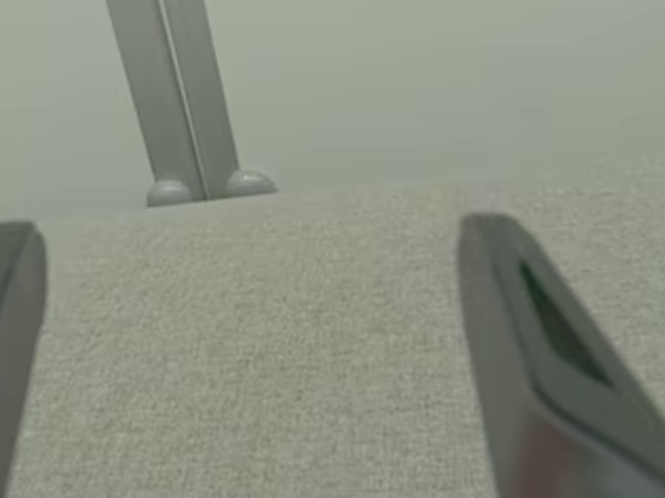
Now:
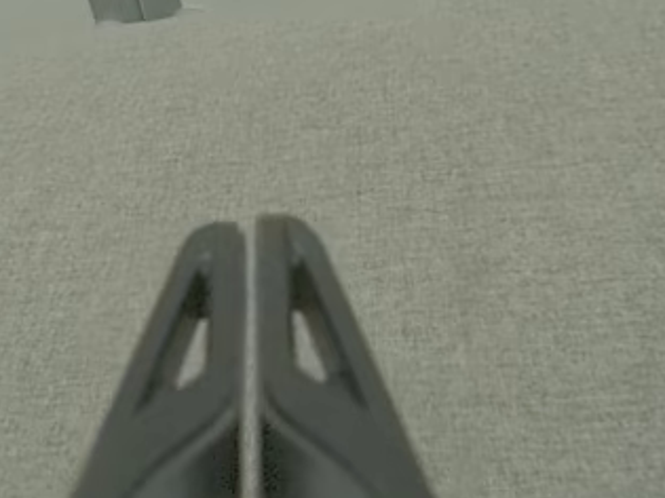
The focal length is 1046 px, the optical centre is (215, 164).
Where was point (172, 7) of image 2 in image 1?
[230, 170]
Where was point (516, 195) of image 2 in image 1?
hidden
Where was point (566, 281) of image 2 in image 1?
out of view
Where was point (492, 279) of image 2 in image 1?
out of view
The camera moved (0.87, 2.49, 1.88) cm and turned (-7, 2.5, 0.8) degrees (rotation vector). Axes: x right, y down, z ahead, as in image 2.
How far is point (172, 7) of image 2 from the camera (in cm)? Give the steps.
In image 1: (230, 170)
Lens distortion: small
Without the rotation = (230, 170) rotated by (7, -2.5, -0.8) degrees = (183, 42)
Parallax in y = 42 − 7 = 35 px
Pixels from centre = 42 − 164 = -122 px
Depth = (focal length × move down − pixels from centre × move ahead) / parallax = (1046 × 2.49 − (-122) × 1.88) / 35 = (2604.54 − (-229.36)) / 35 = 2833.9 / 35 = 81.0 cm
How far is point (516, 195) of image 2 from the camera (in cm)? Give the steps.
In image 1: hidden, so can't triangulate
Estimated depth ≈ 29.6 cm
